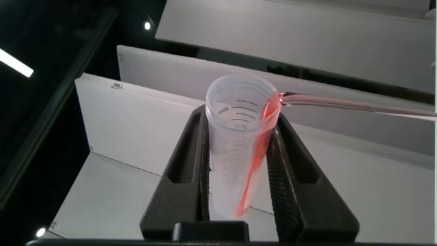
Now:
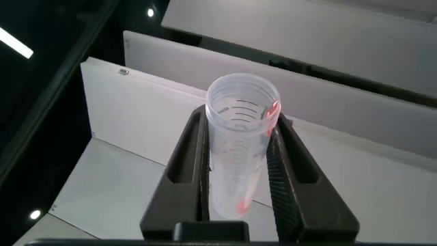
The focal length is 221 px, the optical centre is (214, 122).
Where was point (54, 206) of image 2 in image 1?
[55, 223]
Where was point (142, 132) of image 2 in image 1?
[139, 145]
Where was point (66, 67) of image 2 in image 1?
[66, 84]
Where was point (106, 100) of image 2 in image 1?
[102, 115]
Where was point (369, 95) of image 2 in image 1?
[367, 96]
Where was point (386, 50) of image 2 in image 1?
[382, 50]
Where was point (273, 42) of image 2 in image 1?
[268, 48]
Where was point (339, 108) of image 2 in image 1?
[338, 111]
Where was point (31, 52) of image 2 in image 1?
[31, 71]
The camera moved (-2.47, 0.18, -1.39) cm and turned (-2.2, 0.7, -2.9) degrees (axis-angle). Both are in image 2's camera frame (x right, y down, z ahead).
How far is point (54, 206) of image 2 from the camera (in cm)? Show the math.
Match in image 1: (55, 223)
Lens distortion: small
Corrected for the turn = (55, 223) rotated by (2.2, -0.7, 2.9) degrees = (49, 206)
Shift in x = 49 - 54 = -5 px, too small to triangulate
Depth by eye ≈ 110.0 cm
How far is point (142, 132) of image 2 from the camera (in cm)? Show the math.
Match in image 1: (139, 145)
Lens distortion: small
Corrected for the turn = (139, 145) rotated by (2.2, -0.7, 2.9) degrees = (135, 133)
Shift in x = 135 - 142 = -7 px, too small to triangulate
Depth by eye ≈ 103.0 cm
